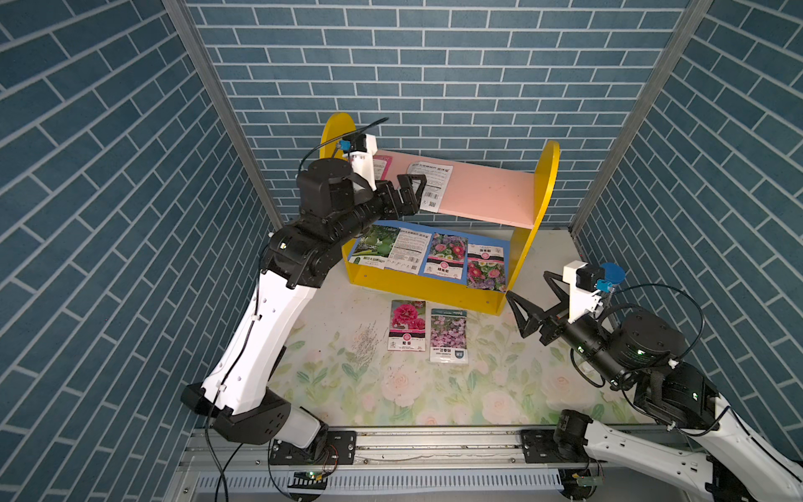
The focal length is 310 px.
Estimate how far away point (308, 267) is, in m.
0.395
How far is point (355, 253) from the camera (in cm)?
96.6
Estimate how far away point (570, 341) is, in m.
0.490
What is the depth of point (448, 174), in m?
0.786
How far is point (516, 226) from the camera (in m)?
0.697
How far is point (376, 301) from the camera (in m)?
1.021
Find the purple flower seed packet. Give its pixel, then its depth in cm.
(448, 327), 95.3 cm
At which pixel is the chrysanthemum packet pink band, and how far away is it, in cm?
(446, 254), 96.3 cm
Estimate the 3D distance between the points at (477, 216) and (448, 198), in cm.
8.5
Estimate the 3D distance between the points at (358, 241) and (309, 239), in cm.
58.6
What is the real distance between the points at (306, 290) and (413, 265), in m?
0.541
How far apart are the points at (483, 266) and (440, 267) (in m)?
0.132
